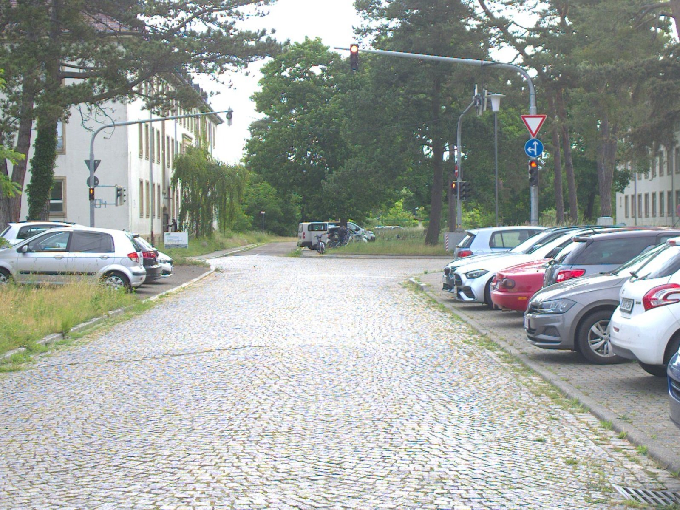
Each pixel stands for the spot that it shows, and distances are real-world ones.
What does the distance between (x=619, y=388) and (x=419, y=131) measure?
61262 millimetres

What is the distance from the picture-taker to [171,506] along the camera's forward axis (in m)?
8.02

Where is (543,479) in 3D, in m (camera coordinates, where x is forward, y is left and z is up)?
(9.05, -1.27, -1.38)

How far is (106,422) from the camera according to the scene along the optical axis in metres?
11.3

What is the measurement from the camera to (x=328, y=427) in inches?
433

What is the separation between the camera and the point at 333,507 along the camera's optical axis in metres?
7.97

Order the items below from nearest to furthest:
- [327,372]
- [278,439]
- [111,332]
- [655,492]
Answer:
[655,492], [278,439], [327,372], [111,332]

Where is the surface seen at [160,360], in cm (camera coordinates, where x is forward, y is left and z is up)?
(1675, 207, -120)

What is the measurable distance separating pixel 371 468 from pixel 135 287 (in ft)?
63.3

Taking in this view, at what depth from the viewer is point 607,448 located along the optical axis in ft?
34.9

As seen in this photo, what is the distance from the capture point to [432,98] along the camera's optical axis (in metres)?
75.2

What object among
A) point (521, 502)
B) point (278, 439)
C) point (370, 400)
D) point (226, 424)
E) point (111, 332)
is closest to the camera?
point (521, 502)

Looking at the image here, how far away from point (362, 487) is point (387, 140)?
66.2m

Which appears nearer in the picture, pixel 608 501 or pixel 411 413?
pixel 608 501

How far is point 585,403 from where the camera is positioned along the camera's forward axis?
13.1 metres

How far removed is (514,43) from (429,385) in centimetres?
5664

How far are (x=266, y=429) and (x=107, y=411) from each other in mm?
1869

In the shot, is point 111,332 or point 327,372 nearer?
point 327,372

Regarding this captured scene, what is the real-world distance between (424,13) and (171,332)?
56299 millimetres

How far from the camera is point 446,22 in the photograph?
243ft

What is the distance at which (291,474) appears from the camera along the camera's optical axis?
898 cm

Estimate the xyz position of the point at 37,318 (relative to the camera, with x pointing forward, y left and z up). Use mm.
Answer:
(21365, 4436, -934)

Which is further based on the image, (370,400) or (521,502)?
(370,400)
